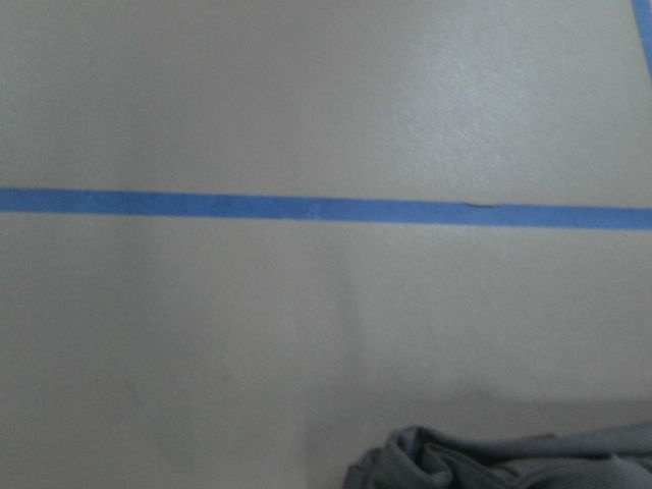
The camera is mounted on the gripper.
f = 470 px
What's the range from the camera to point [114, 63] (millimeters)?
211 mm
Estimate the real-world distance between point [114, 63] and point [284, 341]. (Unit: millimeters)
145 mm
How far apart, point to point, are point [234, 24] and point [574, 73] (millimeters)?
161 mm
Looking at this photo, what's the depth of point [284, 341] (millimeters)?
181 mm
Is it the case that point [234, 24] lies farther from the camera than point [53, 291]? Return a boolean.
true
How far into the scene is point [574, 73], counting from the camera (millimeters)?
224 mm
Depth to point [503, 222], please. (Unit: millimeters)
200 mm
Could you estimate how far point [597, 235] is from the camera (millimeters)?
201 mm
